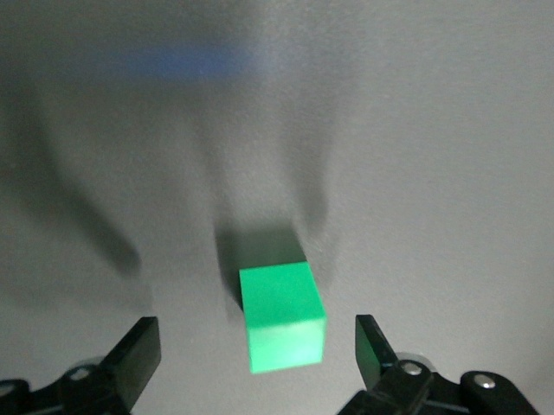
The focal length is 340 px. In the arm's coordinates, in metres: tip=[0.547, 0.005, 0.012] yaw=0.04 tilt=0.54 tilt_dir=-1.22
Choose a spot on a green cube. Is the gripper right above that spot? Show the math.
Green cube: pixel (280, 316)
Going straight down, the gripper lands at: (258, 337)
Offset right in the image ≈ 0.010 m
Offset up in the image ≈ 0.027 m
Image right, in the arm's axes = (cos(yaw), sin(yaw)) = (cos(0.04), sin(0.04)) = (0.999, 0.040)
Image up, in the arm's axes = (-sin(yaw), cos(yaw)) = (-0.040, 0.999)
Move = offset right * image right + offset up * image up = 0.010 * (0.999, 0.040) + 0.027 * (-0.040, 0.999) = (0.009, 0.027) m
Target = tip + move = (0.547, 0.005) + (0.009, 0.027) = (0.556, 0.032) m
Length of the move = sqrt(0.009^2 + 0.027^2) = 0.028 m
Lined up (within 0.02 m)? 0.028 >= 0.02, so no
